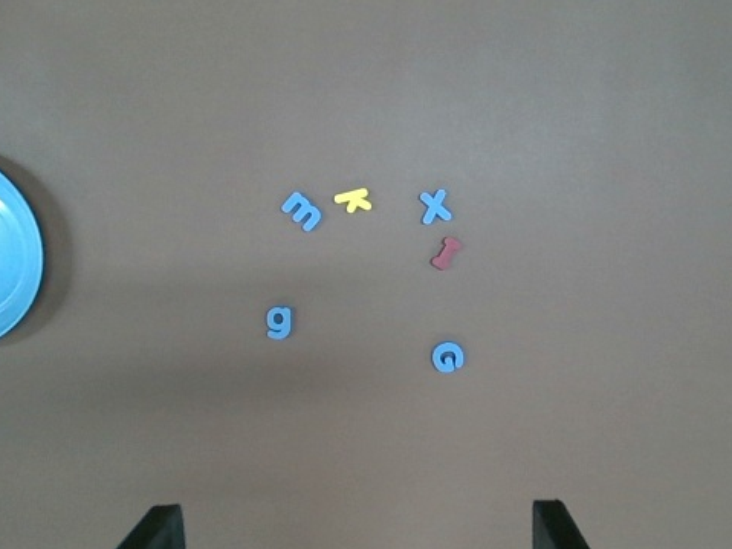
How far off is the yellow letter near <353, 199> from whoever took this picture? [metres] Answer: Roughly 0.590 metres
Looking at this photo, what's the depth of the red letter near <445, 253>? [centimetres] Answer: Roughly 59.2 centimetres
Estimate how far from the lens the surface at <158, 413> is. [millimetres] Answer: Roughly 624 millimetres
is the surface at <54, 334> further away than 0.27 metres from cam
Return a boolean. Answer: True
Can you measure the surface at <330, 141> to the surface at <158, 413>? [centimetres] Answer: Roughly 33.3 centimetres
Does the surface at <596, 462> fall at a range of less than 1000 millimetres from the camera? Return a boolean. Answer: True
